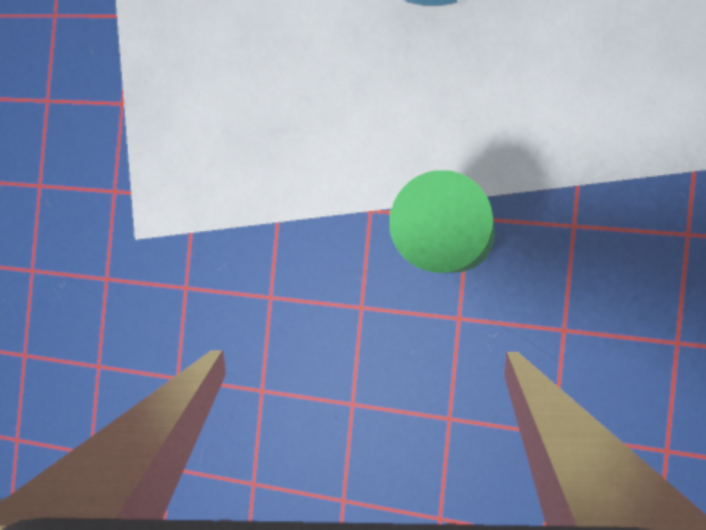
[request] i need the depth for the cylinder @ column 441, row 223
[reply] Roughly 22.6 cm from the viewpoint.
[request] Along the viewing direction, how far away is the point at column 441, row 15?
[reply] Roughly 30.8 cm.
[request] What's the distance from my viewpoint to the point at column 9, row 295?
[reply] Maybe 37.6 cm.
